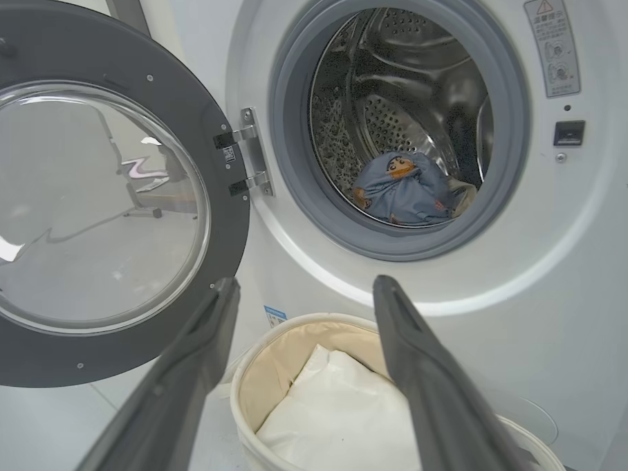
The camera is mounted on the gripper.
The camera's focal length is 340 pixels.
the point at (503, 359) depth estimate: 42.6cm
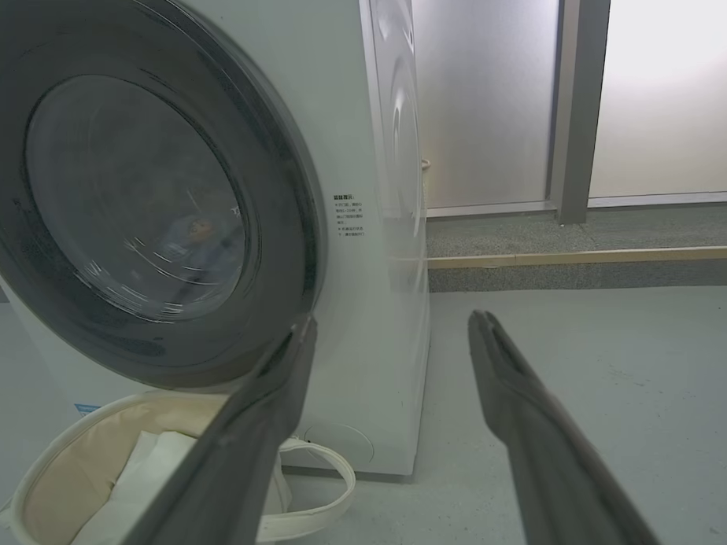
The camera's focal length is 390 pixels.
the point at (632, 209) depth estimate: 121.4cm
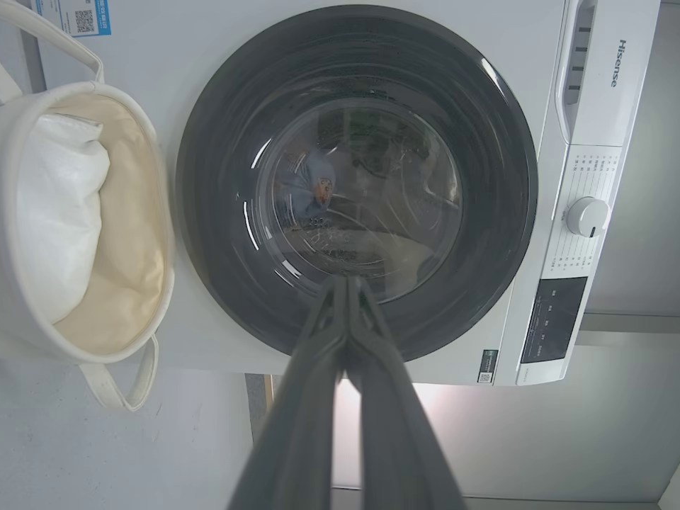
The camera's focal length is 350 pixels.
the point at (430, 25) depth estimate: 36.4cm
